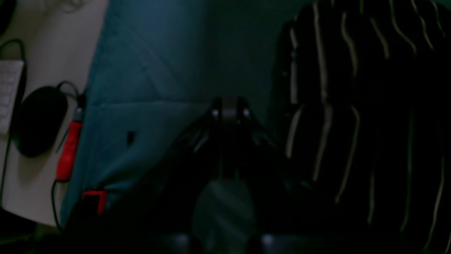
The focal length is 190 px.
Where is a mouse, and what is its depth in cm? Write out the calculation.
Location: (39, 120)
Opposite edges: (24, 155), (52, 86)
Size in the image = sqrt((52 - 24)^2 + (155 - 86)^2) = 74 px
Physical size: about 10.5 cm
Distance from the camera = focal length * physical size / size in the image = 190 * 10.5 / 74 = 27.0 cm
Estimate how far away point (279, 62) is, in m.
0.233
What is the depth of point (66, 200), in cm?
25.1
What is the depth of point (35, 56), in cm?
32.5
